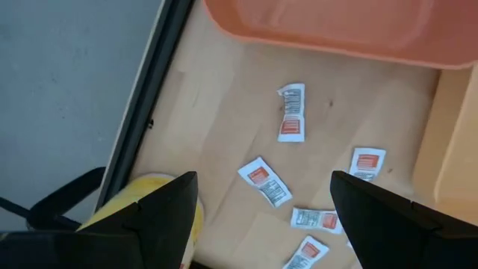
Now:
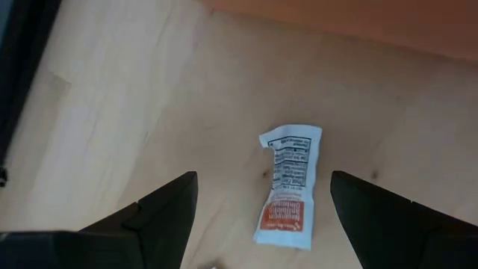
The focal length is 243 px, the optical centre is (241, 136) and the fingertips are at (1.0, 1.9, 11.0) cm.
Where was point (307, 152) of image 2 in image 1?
[299, 95]
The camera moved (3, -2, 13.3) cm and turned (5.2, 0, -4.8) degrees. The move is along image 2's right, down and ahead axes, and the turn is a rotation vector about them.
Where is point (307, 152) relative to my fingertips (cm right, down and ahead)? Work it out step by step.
In image 1: (299, 95)
Lens distortion: small
Corrected for the turn = (299, 95) rotated by (-5.2, 0, 4.8) degrees = (301, 122)
Shift in y = 122 - 152 = -30 px
Pixels from centre = 122 - 136 = -14 px
Depth = (focal length × move down - pixels from centre × move ahead) / shift = (243 × (-2) - (-14) × 13.3) / (-30) = (-486 - (-186.2)) / (-30) = -299.8 / (-30) = 10.0 cm
Right of the camera = (x - centre x) × depth / focal length = (307 - 241) × 10.0 / 243 = 2.7 cm
Down from the camera = (y - centre y) × depth / focal length = (152 - 136) × 10.0 / 243 = 0.7 cm
From the fingertips = (right, down, depth) - fingertips = (2.7, 0.7, 10.0) - (1.0, 1.9, 11.0) = (1.7, -1.2, -1.0) cm
Between the fingers? maybe
